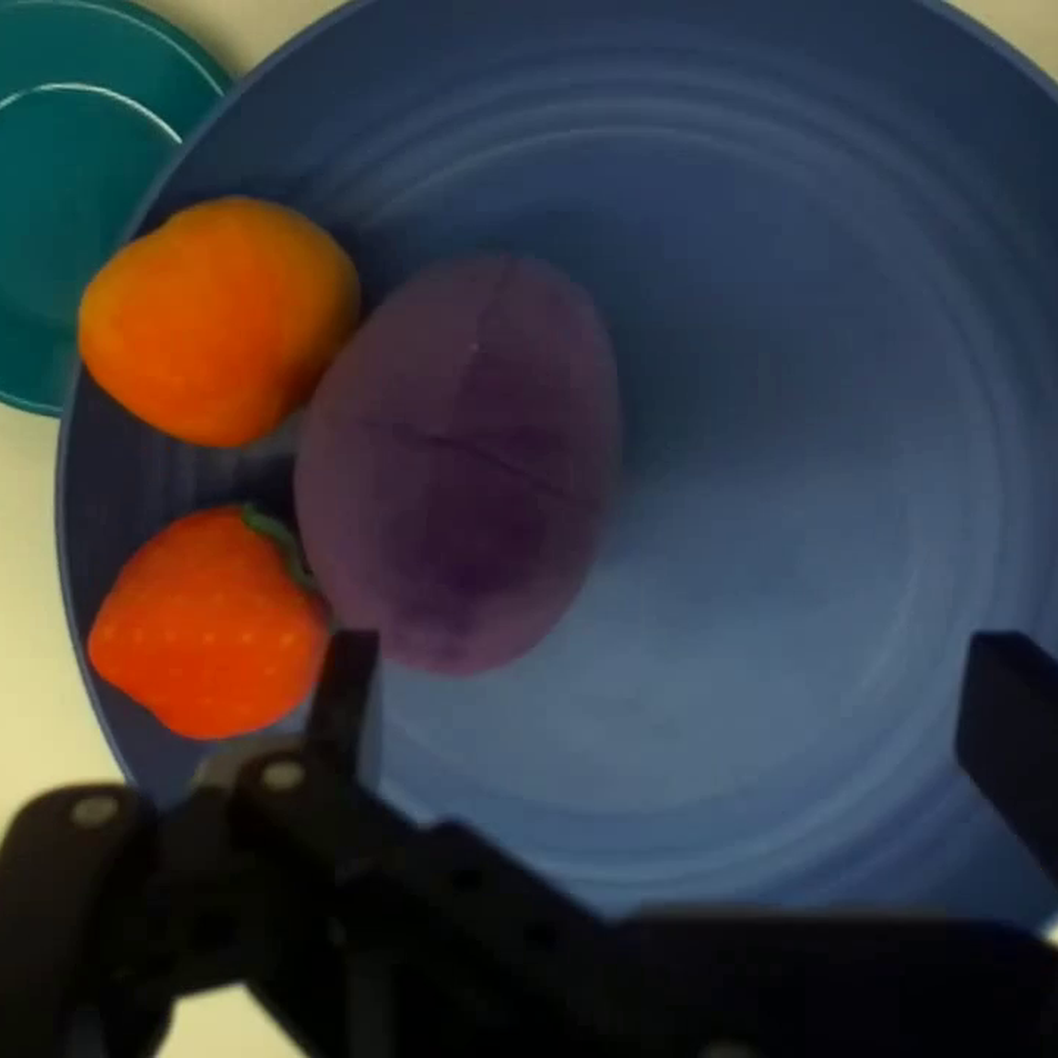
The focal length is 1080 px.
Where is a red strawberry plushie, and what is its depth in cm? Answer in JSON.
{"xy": [209, 631], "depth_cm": 23.3}
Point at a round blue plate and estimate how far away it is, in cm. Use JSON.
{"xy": [791, 440], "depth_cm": 25.6}
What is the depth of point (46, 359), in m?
0.265
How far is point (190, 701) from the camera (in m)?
0.245
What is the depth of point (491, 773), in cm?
27.9
